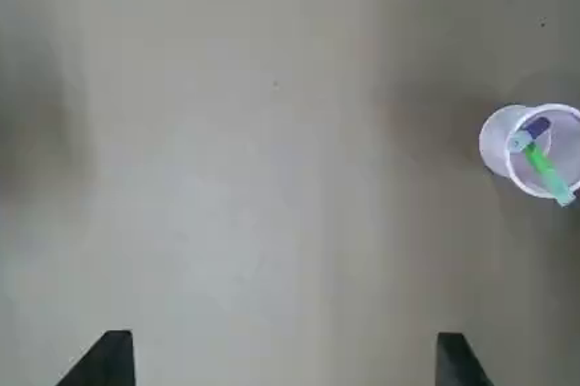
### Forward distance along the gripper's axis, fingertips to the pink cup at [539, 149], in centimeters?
37 centimeters

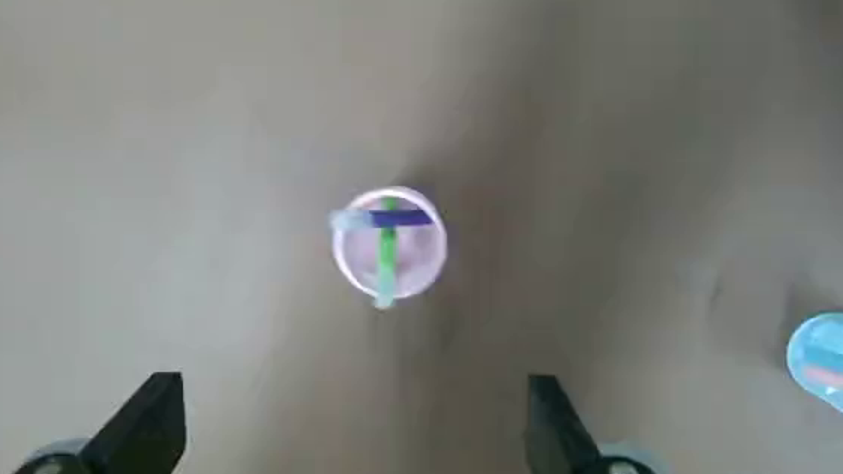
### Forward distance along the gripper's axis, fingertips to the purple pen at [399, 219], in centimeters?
37 centimeters

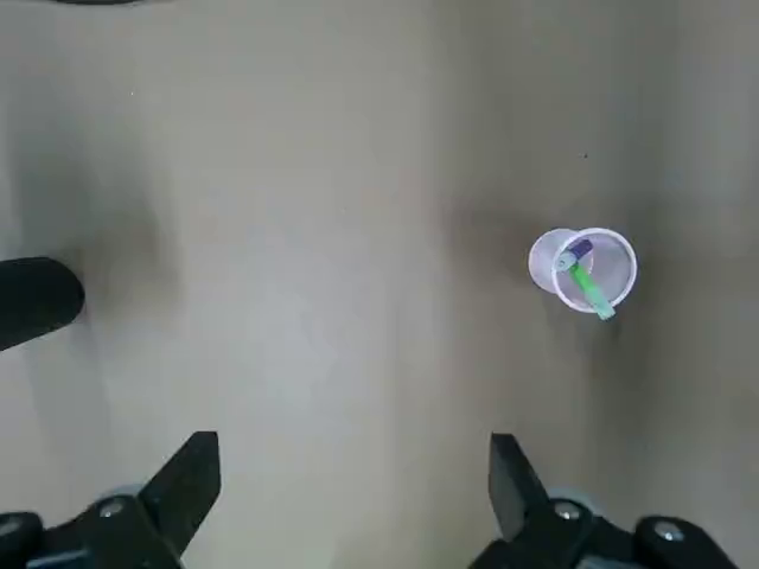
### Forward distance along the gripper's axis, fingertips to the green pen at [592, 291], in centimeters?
34 centimeters

